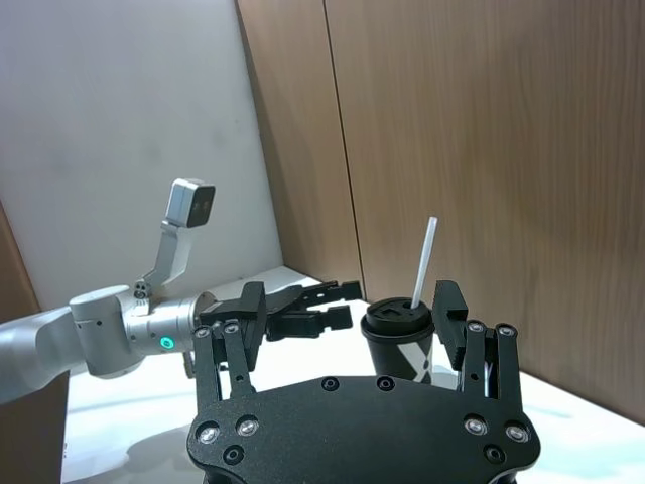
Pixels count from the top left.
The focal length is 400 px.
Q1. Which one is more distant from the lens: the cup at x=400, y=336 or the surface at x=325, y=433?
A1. The cup at x=400, y=336

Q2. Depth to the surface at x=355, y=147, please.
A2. 66.7 cm

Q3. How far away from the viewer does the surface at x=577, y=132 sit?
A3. 36.4 cm

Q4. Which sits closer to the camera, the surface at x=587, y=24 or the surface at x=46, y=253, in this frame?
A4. The surface at x=587, y=24

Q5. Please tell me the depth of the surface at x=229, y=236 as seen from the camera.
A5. 101.0 cm

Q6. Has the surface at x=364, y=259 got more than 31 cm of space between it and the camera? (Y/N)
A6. Y

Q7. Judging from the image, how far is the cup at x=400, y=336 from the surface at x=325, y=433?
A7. 29.6 cm

